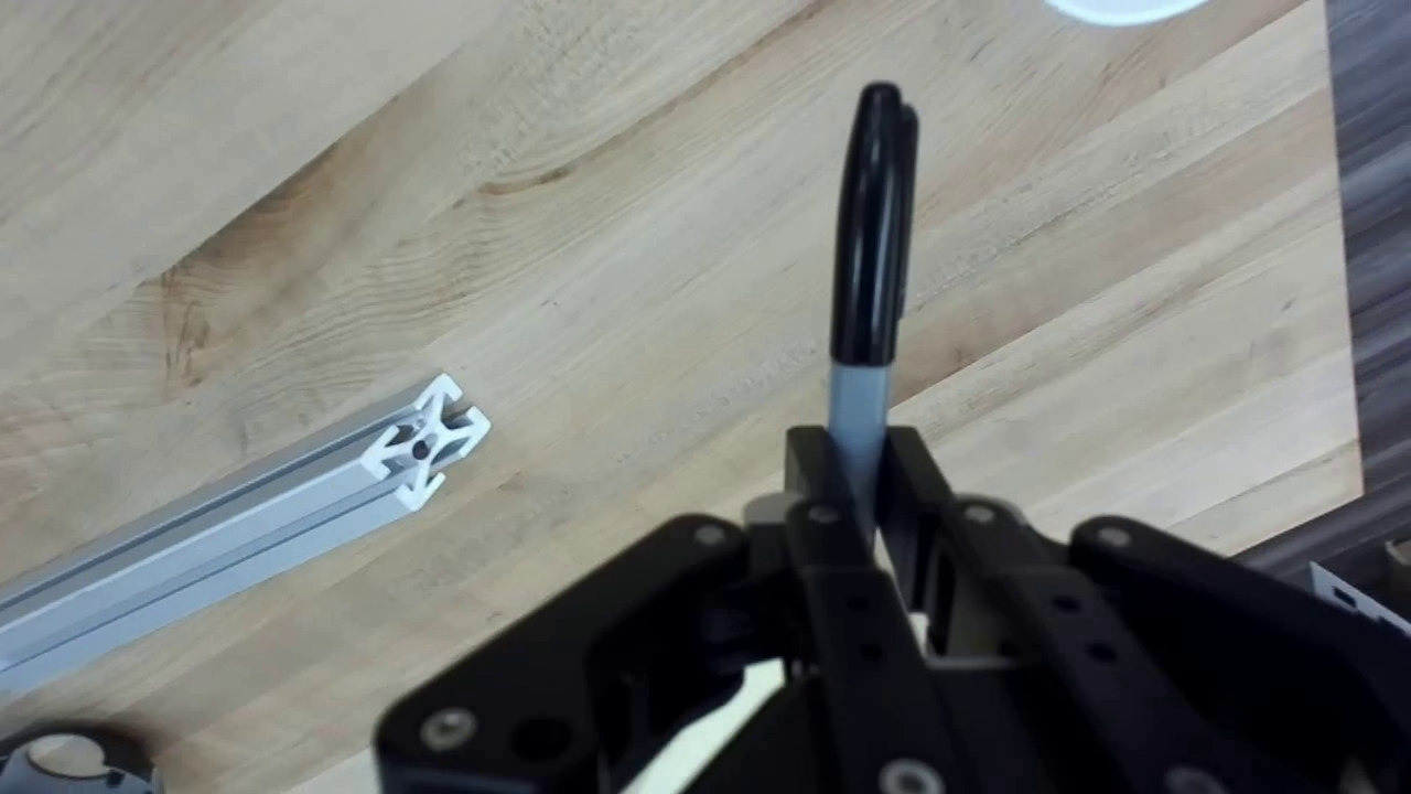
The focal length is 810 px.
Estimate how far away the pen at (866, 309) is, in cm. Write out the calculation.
Physical span ≈ 1.4 cm
Opposite edges: (832, 306), (903, 313)
Span in the image = √((903 - 832)² + (313 - 306)²) = 71 px
Distance from the camera = focal length · physical span / span in the image = 810 · 1.4 / 71 = 16.0 cm
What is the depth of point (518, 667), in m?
0.092
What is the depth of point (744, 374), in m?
0.389
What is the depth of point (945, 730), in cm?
7.5
